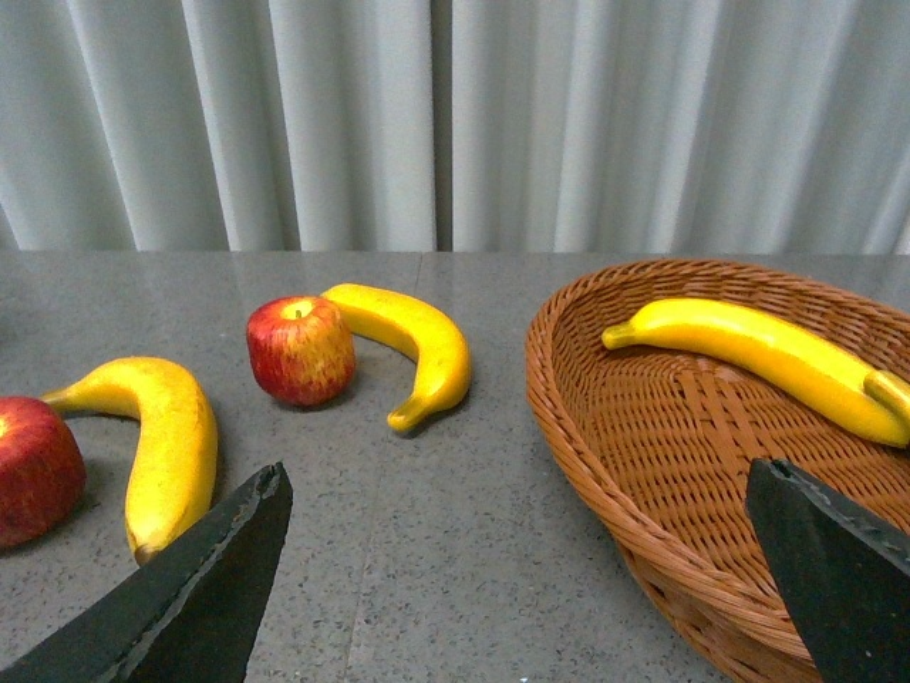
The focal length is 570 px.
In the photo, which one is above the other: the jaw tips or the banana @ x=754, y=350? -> In the photo, the banana @ x=754, y=350 is above the jaw tips.
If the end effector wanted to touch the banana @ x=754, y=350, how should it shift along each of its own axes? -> You'd move 19.1 centimetres to the right, 12.1 centimetres down and 25.1 centimetres forward.
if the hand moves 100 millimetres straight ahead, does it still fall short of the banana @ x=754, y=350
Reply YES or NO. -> YES
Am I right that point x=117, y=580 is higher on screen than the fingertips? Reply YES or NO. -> NO.
